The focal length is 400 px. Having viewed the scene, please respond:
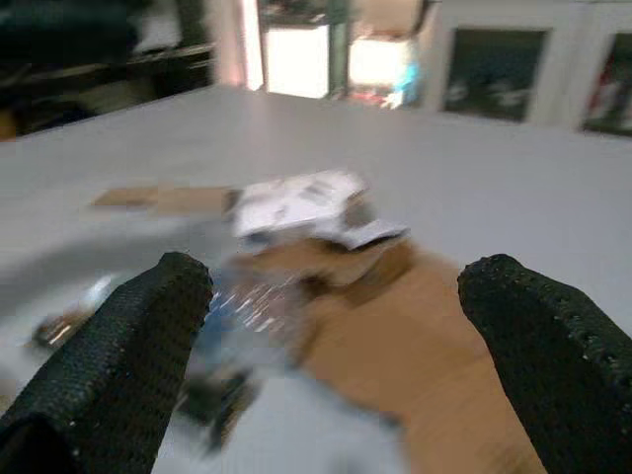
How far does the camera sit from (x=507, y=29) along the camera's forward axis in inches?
36.79

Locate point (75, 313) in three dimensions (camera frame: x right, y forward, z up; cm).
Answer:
(-16.3, 27.2, -5.7)

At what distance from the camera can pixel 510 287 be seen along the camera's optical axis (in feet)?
0.270

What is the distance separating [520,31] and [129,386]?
1.114 m

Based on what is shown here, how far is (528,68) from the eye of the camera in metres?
0.957

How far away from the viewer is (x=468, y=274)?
0.099 m

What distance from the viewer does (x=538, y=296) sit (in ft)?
0.242

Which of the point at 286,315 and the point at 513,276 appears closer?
the point at 513,276

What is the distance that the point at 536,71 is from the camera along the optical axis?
0.945 meters

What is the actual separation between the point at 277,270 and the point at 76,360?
231 millimetres

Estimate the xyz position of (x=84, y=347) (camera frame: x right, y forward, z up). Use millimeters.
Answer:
(-36, 63, -19)

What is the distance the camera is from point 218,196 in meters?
0.443

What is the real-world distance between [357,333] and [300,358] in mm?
44

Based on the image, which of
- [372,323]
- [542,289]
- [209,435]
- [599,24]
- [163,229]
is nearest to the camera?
[542,289]

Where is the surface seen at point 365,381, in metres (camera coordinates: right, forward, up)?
(0.031, 0.230, -0.088)

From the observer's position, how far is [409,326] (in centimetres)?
27.1

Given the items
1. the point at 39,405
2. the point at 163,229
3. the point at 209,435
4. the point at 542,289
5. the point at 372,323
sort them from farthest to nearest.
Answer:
the point at 163,229
the point at 372,323
the point at 209,435
the point at 542,289
the point at 39,405

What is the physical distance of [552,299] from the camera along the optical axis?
0.237ft

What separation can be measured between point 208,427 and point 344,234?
17.9 cm

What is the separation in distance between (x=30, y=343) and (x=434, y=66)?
1.073 m

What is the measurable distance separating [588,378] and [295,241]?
0.986 feet

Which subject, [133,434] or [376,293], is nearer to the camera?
[133,434]
